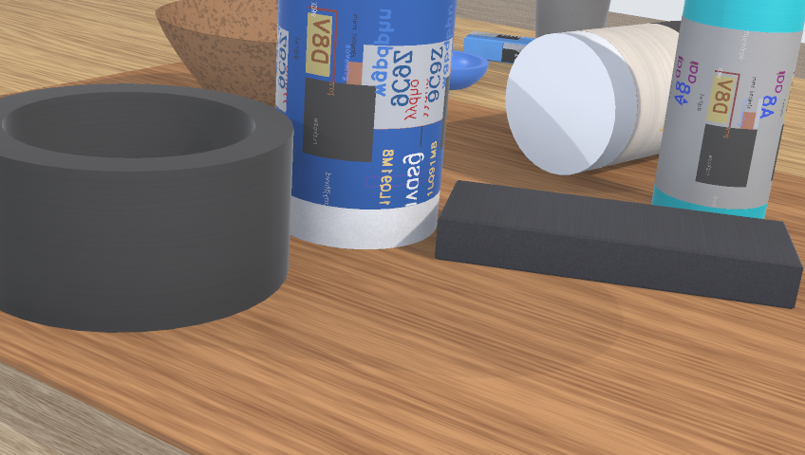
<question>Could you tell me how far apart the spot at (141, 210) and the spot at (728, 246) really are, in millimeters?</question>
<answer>192 mm.</answer>
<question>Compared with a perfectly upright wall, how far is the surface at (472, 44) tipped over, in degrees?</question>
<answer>1°.</answer>
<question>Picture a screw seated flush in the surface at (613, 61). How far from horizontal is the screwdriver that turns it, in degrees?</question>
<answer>48°.</answer>
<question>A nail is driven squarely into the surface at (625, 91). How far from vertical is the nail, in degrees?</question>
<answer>68°.</answer>
